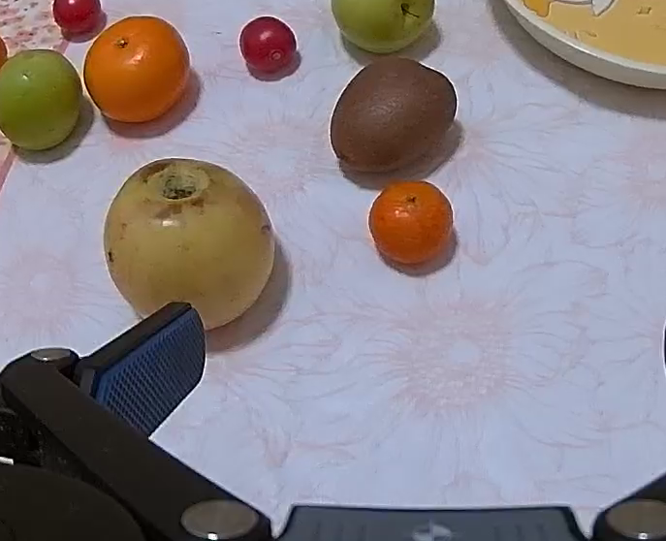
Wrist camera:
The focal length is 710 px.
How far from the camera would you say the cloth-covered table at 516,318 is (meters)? 0.304
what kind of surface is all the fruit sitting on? it's sitting on a pale surface with a faint pink floral pattern.
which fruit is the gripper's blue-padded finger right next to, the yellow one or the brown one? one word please yellow
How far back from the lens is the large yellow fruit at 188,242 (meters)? 0.272
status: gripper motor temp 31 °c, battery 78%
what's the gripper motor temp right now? the gripper motor is at 31 °c.
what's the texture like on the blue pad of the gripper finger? the blue pad has a fine textured grid of little bumps.
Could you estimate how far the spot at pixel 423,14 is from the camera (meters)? 0.365
